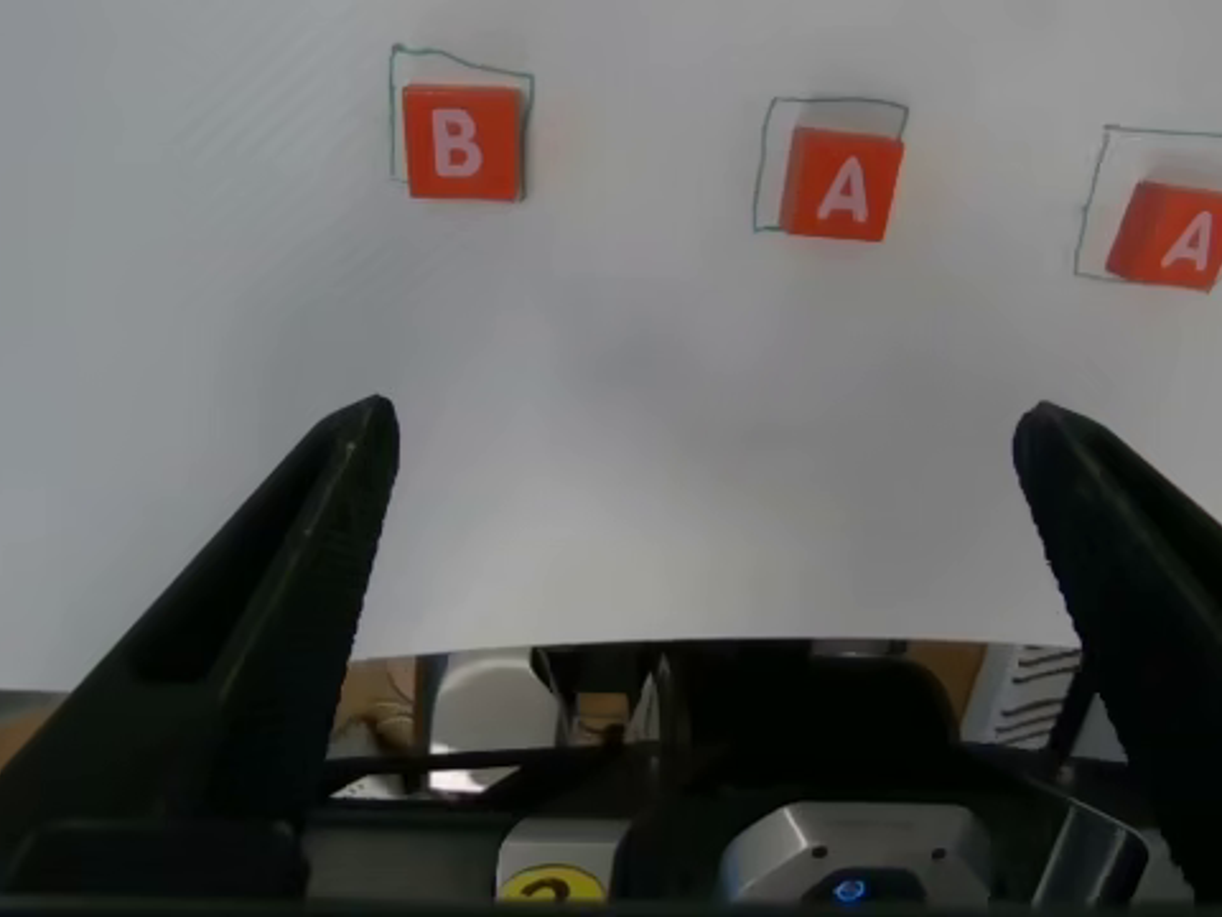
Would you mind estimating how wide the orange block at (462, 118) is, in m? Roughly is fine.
0.03 m

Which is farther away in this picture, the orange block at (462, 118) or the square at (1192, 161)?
the square

